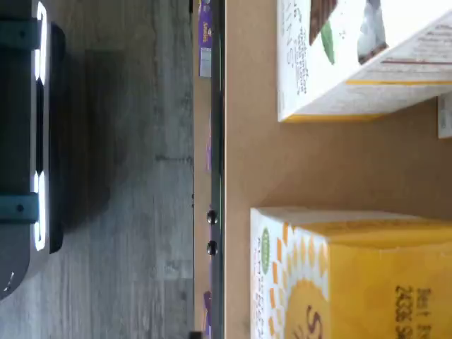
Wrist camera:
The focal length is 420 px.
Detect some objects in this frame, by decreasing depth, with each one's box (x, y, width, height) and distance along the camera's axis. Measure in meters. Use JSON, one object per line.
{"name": "purple package", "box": [198, 0, 14, 78], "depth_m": 0.689}
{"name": "black mobile robot", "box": [0, 0, 65, 300], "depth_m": 0.585}
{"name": "yellow and white box", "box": [277, 0, 175, 121], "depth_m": 0.144}
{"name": "yellow and white box", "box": [250, 208, 202, 131], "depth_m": 0.114}

